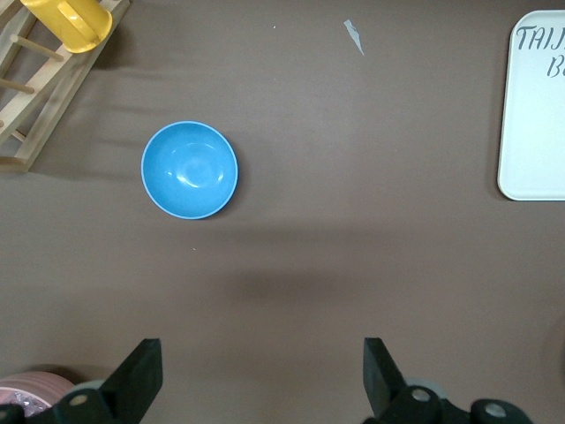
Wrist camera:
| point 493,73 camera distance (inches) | 19.4 |
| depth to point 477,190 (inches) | 20.4 |
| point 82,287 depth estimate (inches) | 21.8 |
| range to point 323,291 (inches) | 21.5 |
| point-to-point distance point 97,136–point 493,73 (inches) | 23.5 |
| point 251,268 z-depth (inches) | 21.4 |
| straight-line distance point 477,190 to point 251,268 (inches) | 14.5 |
